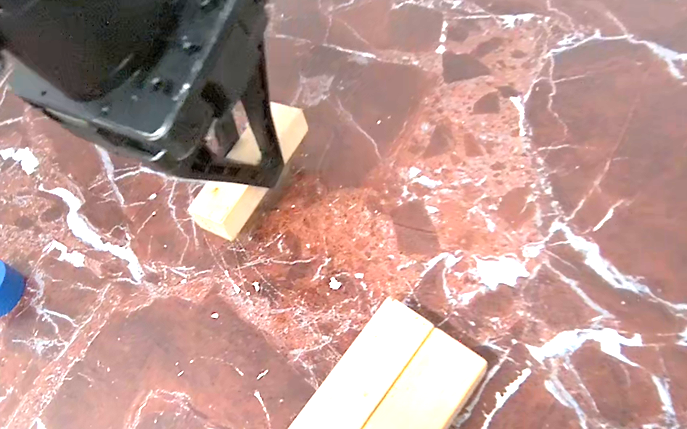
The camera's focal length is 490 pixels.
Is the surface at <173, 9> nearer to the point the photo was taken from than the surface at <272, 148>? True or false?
True.
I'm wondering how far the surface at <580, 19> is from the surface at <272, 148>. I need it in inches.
Approximately 7.7 inches.
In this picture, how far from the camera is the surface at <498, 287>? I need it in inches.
Estimated at 8.9 inches.
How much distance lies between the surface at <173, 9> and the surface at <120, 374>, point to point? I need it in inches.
I'd say 6.7 inches.
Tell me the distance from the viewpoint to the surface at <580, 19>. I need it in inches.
The surface at <580, 19> sits about 12.0 inches away.
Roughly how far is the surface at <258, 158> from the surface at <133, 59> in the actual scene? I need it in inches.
About 4.2 inches apart.
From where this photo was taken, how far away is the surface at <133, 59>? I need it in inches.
Looks like 6.5 inches.
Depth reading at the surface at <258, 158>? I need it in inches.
Looks like 10.5 inches.
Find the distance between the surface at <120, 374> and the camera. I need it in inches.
Around 9.5 inches.
